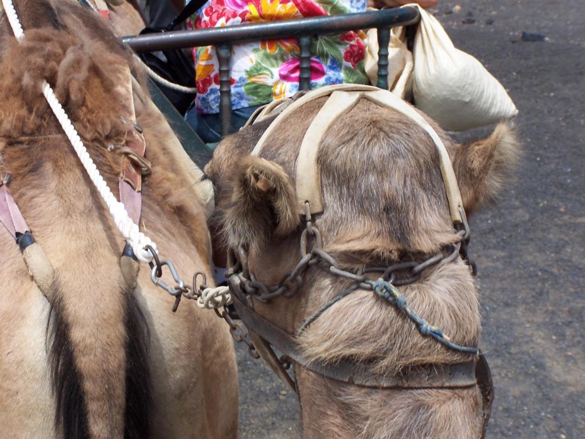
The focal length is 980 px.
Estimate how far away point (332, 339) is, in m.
1.549
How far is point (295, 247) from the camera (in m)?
1.645
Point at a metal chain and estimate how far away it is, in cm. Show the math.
Pixel: (238, 332)
Edge pixels: (216, 308), (259, 358)
Size in the image = √((259 − 216)² + (358 − 308)²) = 66 px
True size ≈ 12.4 cm
Distance from the camera = focal length × true size / size in the image = 980 × 12.4 / 66 = 184.1 cm
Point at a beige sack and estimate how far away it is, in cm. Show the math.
Pixel: (441, 78)
Edge pixels: (368, 31), (509, 118)
Size in the image = √((509 − 368)² + (118 − 31)²) = 166 px
True size ≈ 42.6 cm
Distance from the camera = focal length × true size / size in the image = 980 × 42.6 / 166 = 251.5 cm
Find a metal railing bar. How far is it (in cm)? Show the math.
Pixel: (272, 28)
Edge pixels: (122, 40), (417, 15)
Size in the image = √((417 − 122)² + (40 − 15)²) = 296 px
True size ≈ 72.1 cm
Distance from the camera = focal length × true size / size in the image = 980 × 72.1 / 296 = 238.7 cm
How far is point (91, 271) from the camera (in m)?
1.689
